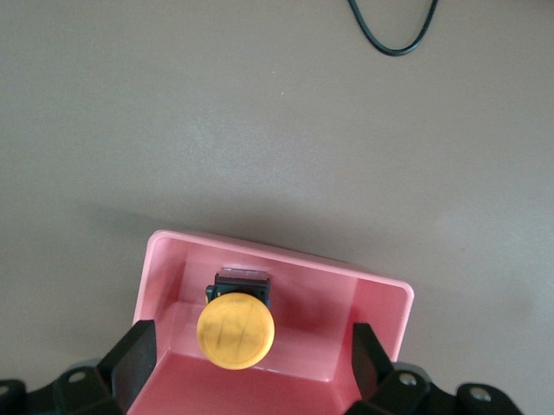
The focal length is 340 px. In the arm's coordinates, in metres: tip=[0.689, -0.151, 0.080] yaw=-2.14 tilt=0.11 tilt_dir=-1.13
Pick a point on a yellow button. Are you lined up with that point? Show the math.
Yellow button: at (235, 329)
Spot straight below the gripper: (257, 330)
Gap right in the image ≈ -0.011 m
Gap up in the image ≈ 0.000 m
Image right, in the arm's axes = (cos(yaw), sin(yaw)) = (cos(-2.14), sin(-2.14)) = (-0.539, -0.842)
Image up, in the arm's axes = (-sin(yaw), cos(yaw)) = (0.842, -0.539)
Move = gap right × image right + gap up × image up = -0.011 × (-0.539, -0.842) + 0.000 × (0.842, -0.539) = (0.006, 0.009) m
Goal = tip + move = (0.689, -0.151) + (0.006, 0.009) = (0.695, -0.142) m
Length of the move = √(0.006² + 0.009²) = 0.011 m
Lined up (within 0.02 m)? 0.011 < 0.02, so yes
